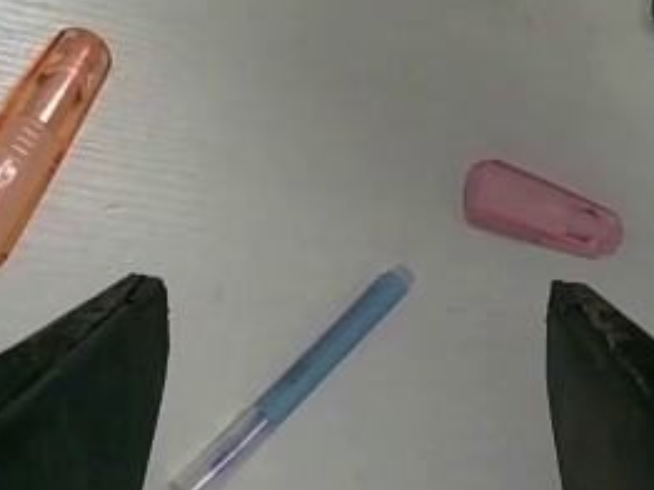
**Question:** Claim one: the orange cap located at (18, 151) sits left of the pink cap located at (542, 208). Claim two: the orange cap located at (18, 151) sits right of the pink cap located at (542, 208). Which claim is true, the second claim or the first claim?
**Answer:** the first claim

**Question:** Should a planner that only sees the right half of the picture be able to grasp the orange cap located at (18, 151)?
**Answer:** no

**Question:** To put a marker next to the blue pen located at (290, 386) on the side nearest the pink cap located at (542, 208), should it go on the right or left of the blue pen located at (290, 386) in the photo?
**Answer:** right

